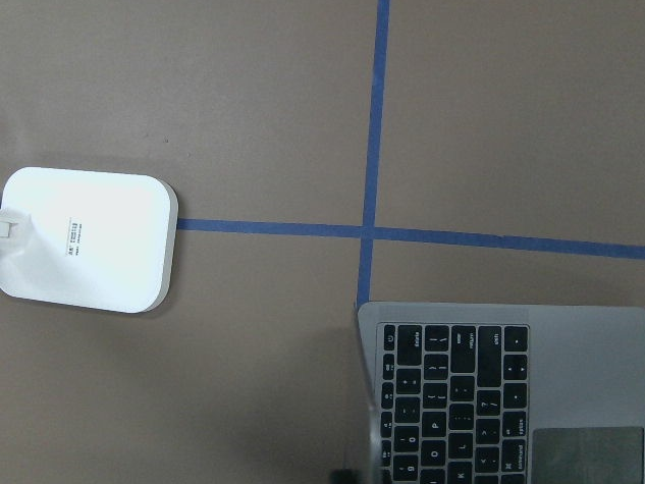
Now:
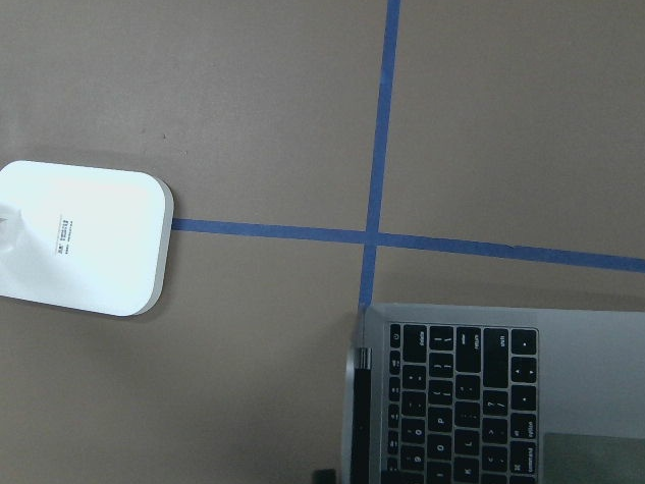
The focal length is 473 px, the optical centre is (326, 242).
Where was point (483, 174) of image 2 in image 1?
[472, 169]
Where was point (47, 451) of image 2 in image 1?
[62, 445]
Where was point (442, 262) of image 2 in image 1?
[436, 253]
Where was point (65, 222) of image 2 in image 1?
[75, 225]
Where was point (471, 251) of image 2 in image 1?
[462, 242]
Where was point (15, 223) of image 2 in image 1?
[26, 227]
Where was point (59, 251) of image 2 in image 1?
[69, 252]
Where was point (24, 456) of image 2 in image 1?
[41, 451]
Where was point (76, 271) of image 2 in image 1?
[86, 271]
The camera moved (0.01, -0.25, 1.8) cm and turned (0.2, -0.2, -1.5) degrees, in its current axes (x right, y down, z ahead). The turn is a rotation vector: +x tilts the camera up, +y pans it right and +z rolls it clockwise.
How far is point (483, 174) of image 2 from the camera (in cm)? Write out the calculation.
Match in image 1: (472, 169)
Lens distortion: small
Without the rotation = (472, 169) rotated by (-0.2, 0.2, 1.5) degrees = (476, 174)
Disparity in x = 476 - 483 = -7 px, too small to triangulate
Depth by eye ≈ 35.7 cm
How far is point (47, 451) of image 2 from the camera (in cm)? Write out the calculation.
Match in image 1: (62, 445)
Lens distortion: small
Without the rotation = (62, 445) rotated by (-0.2, 0.2, 1.5) degrees = (59, 440)
Disparity in x = 59 - 47 = 12 px
Pixels from centre = 59 - 326 = -267 px
Depth = (focal length × move right - pixels from centre × move ahead) / disparity = (473 × 0.01 - (-267) × 1.8) / 12 = (4.73 - (-480.6)) / 12 = 485.33 / 12 = 40.4 cm
